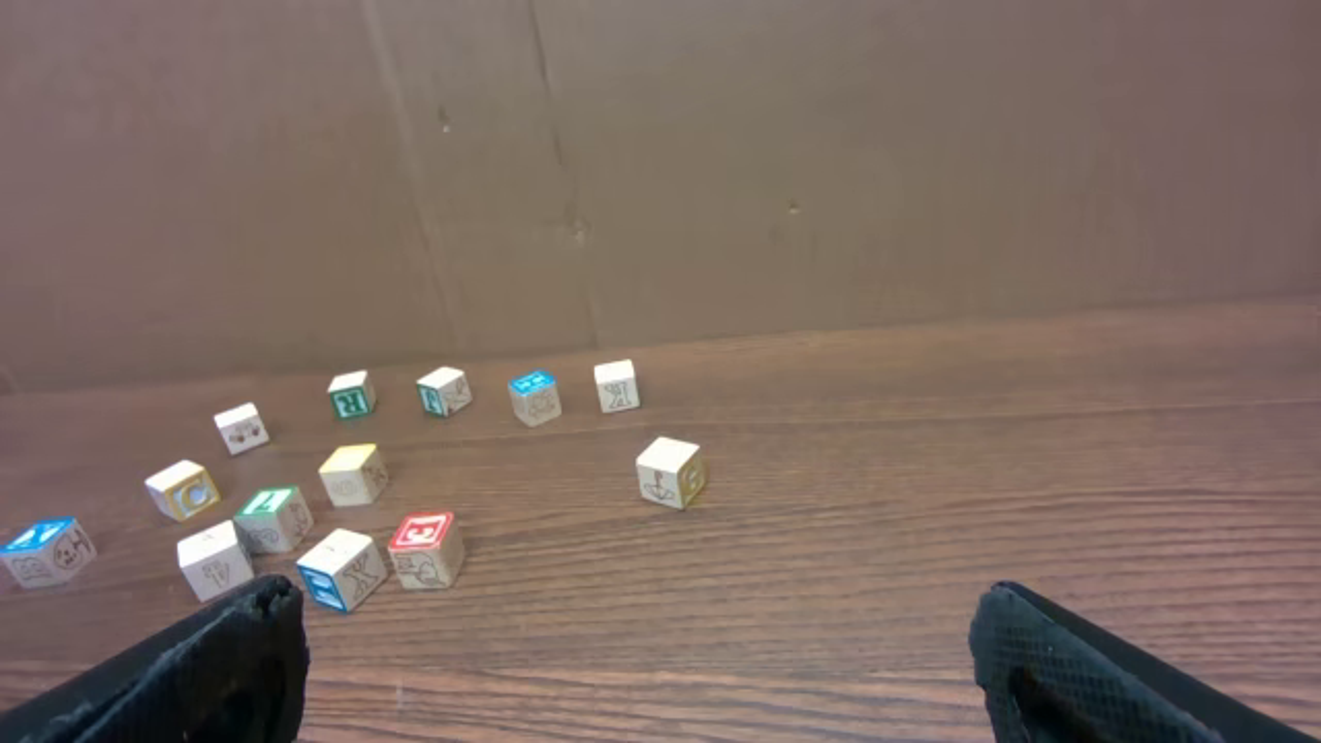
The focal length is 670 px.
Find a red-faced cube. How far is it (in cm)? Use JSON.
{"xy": [428, 543], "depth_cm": 36.6}
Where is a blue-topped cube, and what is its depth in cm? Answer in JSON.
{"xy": [533, 393], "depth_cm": 52.1}
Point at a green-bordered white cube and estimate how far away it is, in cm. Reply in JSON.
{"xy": [273, 519], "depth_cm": 41.8}
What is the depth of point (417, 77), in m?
0.575
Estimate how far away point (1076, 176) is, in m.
0.536
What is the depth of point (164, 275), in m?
0.710
